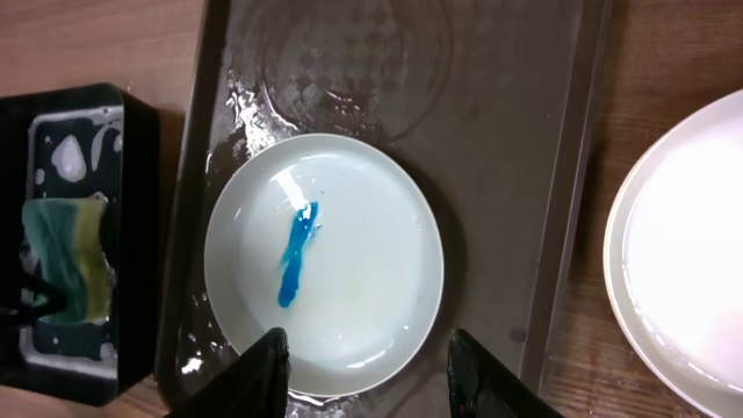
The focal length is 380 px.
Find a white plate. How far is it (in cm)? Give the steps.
Pixel: (356, 317)
Edges: (224, 190), (426, 334)
Apparent size = √((426 − 224)² + (334 − 190)²) = 248 px
Actual size ≈ 18.5 cm
Depth = focal length × actual size ÷ apparent size = 380 × 18.5 ÷ 248 = 28.3 cm
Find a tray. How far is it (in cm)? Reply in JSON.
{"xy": [453, 81], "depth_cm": 26.2}
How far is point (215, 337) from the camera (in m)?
0.315
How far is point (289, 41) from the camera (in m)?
0.303
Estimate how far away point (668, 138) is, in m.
0.204
